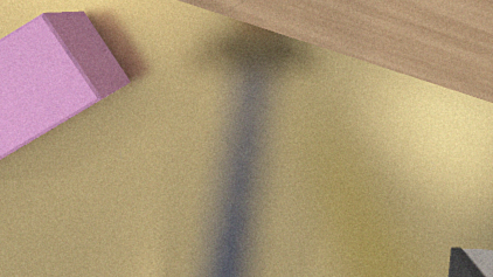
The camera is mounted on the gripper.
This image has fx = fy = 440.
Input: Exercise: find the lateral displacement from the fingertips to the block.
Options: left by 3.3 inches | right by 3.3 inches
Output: left by 3.3 inches
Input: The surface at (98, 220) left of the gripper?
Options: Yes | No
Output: Yes
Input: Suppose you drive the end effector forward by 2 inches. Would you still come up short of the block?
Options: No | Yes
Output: Yes
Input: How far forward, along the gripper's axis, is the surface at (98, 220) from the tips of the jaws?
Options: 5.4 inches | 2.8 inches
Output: 5.4 inches
